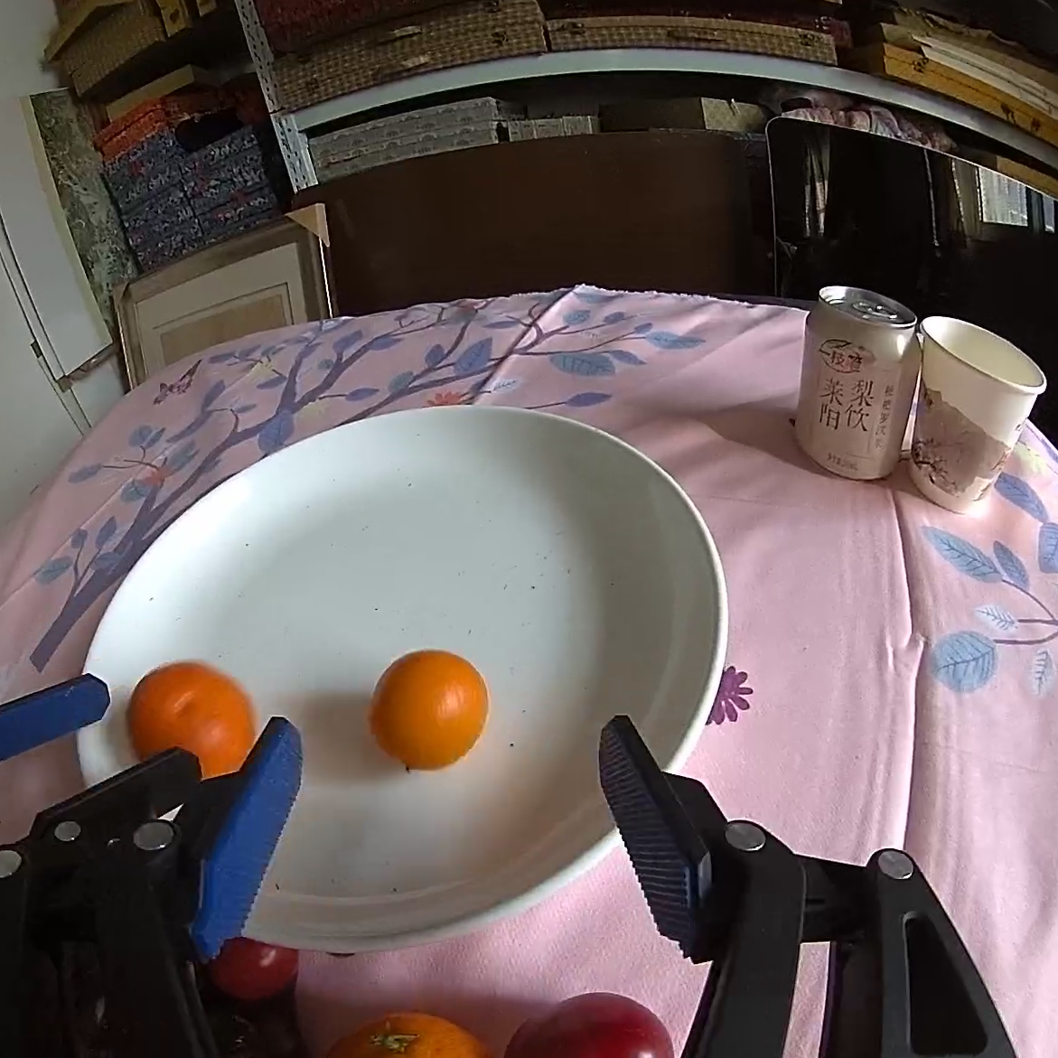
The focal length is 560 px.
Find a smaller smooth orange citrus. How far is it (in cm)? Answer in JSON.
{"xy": [431, 700], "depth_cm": 16.1}
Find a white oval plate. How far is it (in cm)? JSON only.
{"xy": [517, 541], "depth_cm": 24.3}
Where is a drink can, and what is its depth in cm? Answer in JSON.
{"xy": [863, 350], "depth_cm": 18.6}
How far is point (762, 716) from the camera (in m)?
0.166
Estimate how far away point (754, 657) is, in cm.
18.2
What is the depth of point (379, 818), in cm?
16.8
